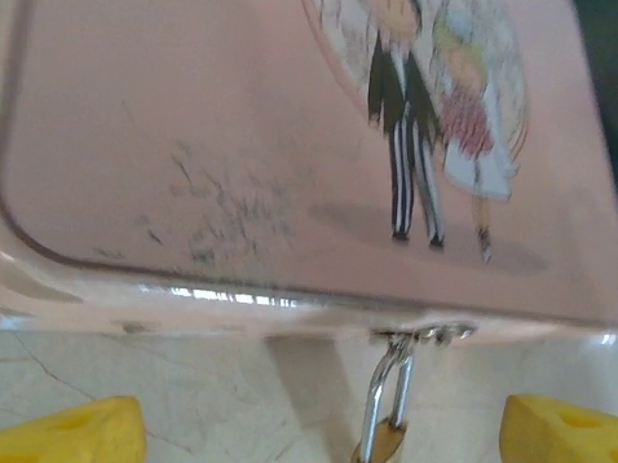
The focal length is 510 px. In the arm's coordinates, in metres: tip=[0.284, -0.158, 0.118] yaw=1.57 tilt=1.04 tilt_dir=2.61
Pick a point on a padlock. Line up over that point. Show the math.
Padlock: pixel (374, 461)
Spot straight below the gripper: (288, 426)
Gap right in the picture ≈ 0.081 m
Gap up in the picture ≈ -0.010 m
Picture right, in the arm's axes = (cos(yaw), sin(yaw)) = (cos(1.57), sin(1.57)) = (0.001, 1.000)
Picture up, in the arm's axes = (-sin(yaw), cos(yaw)) = (-1.000, 0.001)
Move = gap right * picture right + gap up * picture up = 0.081 * (0.001, 1.000) + (-0.010) * (-1.000, 0.001) = (0.010, 0.081) m
Target = tip + move = (0.284, -0.158) + (0.010, 0.081) = (0.294, -0.077) m
Distance to move = sqrt(0.010^2 + 0.081^2) = 0.082 m
Lined up before the move (within 0.02 m)? 0.082 >= 0.02, so no
